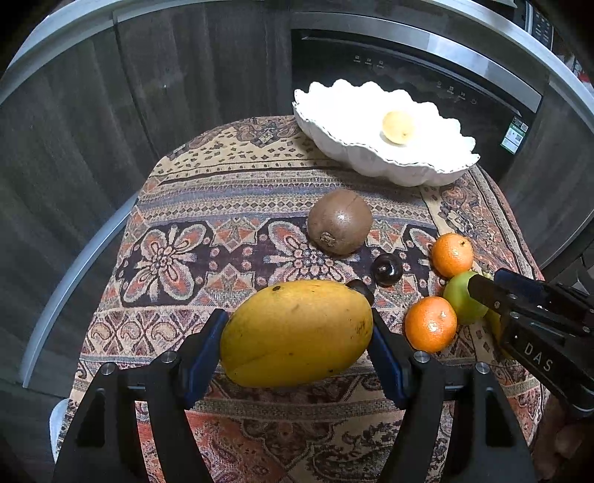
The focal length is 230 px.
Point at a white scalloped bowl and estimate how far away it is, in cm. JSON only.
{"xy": [341, 116], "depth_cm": 32.9}
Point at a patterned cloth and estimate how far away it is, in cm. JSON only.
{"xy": [219, 213], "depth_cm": 24.2}
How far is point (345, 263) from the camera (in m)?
0.210
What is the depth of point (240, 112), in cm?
46.8
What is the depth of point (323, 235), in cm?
18.9
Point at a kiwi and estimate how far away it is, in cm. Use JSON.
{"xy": [341, 219], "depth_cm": 18.3}
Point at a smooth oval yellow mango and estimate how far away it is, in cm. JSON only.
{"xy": [302, 331], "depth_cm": 8.7}
